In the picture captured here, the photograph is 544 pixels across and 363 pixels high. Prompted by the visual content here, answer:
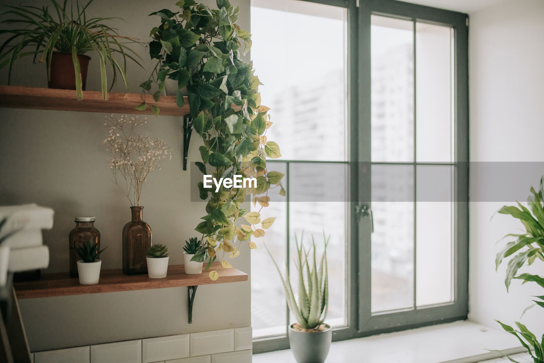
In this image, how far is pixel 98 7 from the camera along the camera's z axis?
138 cm

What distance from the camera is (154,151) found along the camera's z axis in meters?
1.34

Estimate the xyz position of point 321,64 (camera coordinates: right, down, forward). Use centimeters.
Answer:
(25, -59, 199)

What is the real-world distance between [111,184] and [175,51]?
1.74 ft

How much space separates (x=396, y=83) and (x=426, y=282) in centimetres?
113

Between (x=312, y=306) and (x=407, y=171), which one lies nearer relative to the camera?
(x=312, y=306)

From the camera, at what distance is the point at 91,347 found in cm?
135

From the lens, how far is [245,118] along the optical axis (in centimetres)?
129

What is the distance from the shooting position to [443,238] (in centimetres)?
229

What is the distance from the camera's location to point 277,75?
6.19 feet

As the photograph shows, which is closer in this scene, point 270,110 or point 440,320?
point 270,110

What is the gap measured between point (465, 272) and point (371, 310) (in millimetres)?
693

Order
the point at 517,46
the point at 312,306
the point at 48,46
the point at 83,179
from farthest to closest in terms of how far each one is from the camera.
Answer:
the point at 517,46, the point at 312,306, the point at 83,179, the point at 48,46

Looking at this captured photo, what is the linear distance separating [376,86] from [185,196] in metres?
1.22

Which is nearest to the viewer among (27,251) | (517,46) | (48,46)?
(27,251)

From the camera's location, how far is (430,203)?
2.25 m

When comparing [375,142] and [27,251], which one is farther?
[375,142]

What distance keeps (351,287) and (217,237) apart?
1.00 meters

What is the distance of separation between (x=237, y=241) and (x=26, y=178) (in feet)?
2.55

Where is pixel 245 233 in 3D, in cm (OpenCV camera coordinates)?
(-9, 18, 133)

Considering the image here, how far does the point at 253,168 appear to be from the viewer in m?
1.30

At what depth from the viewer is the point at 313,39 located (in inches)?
77.6

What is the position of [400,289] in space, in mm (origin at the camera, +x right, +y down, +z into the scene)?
(704, 591, 2148)
